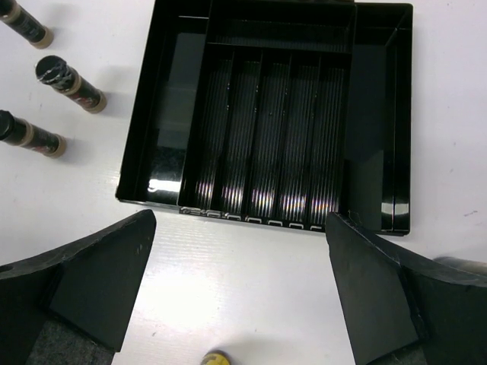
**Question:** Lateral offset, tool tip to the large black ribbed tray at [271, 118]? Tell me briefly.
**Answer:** Probably 36 mm right.

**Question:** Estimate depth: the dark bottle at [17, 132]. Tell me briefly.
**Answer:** The depth is 386 mm.

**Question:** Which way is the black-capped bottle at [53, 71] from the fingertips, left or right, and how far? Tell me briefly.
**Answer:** About 250 mm left, I think.

